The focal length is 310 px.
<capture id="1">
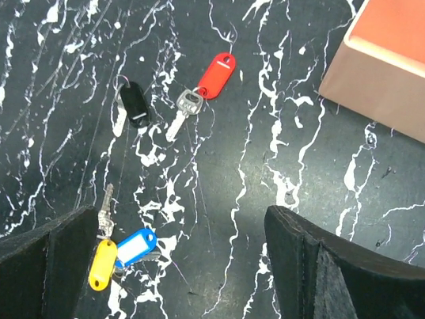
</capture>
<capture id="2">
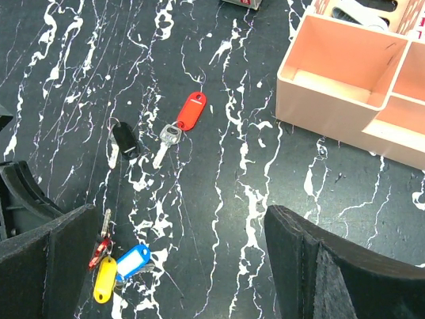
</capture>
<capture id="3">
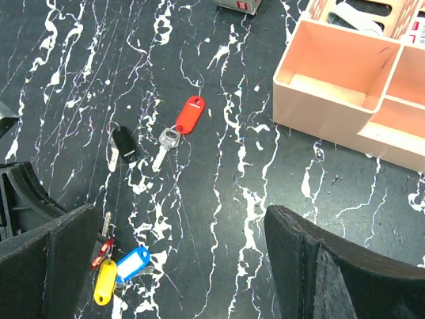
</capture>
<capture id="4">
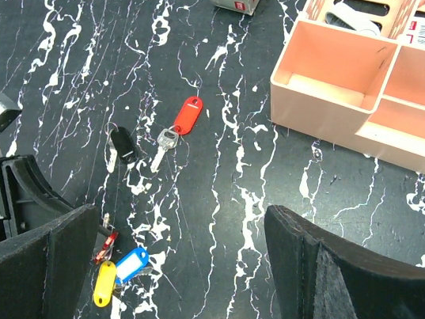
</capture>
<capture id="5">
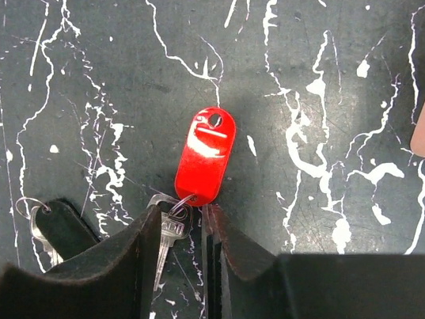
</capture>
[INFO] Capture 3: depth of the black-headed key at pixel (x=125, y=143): 0.368 m.
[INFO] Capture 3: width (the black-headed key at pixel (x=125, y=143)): 0.023 m.
